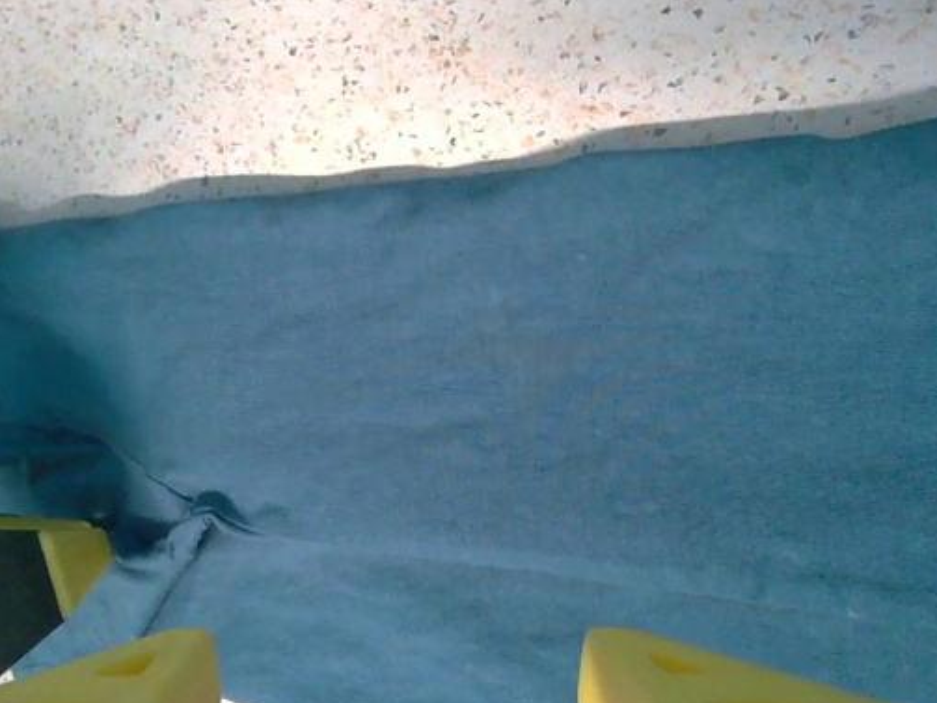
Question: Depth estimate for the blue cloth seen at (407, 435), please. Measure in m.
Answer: About 0.255 m.

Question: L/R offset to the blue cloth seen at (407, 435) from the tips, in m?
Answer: Right 0.005 m.

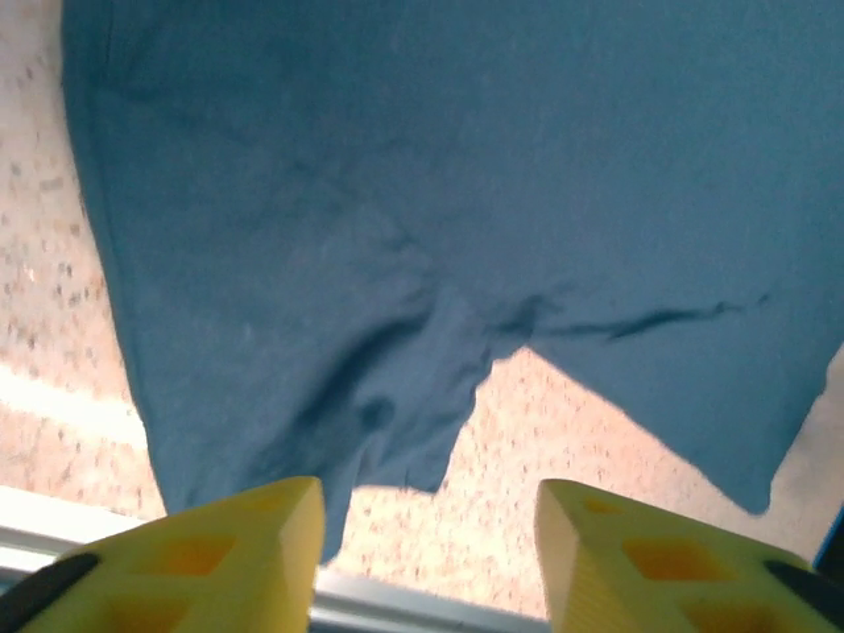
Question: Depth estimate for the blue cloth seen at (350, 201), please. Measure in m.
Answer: About 0.215 m.

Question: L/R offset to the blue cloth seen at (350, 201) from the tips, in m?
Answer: Left 0.034 m.

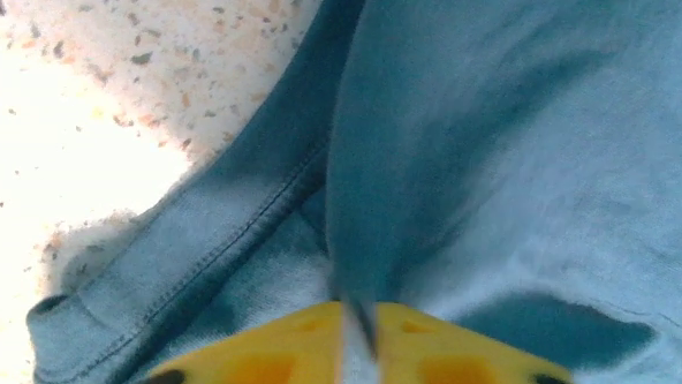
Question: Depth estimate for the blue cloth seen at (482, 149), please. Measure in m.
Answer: About 0.112 m.

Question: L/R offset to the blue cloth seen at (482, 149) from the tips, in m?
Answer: Right 0.030 m.

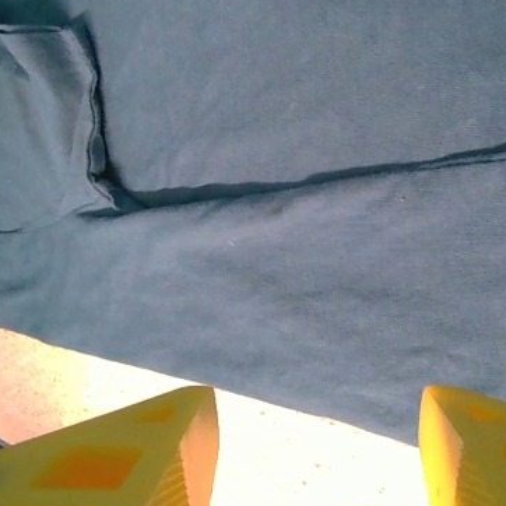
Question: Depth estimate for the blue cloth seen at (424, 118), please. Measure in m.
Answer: About 0.181 m.

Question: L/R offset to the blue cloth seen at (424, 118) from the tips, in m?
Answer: Right 0.036 m.

